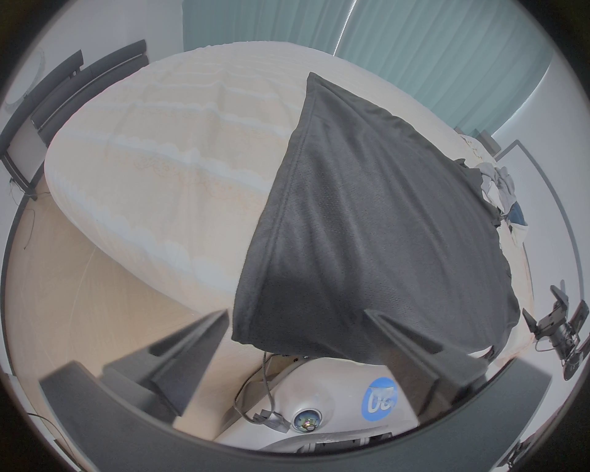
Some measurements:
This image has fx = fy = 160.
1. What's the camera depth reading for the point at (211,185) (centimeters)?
It's 10.9 cm away.
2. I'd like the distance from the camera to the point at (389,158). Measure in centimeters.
About 17.7 cm.
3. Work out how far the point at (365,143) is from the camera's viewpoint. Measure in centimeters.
Roughly 17.5 cm.
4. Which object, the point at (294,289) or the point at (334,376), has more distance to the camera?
The point at (334,376) is the farther one.
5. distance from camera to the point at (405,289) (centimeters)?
11.1 cm, roughly.
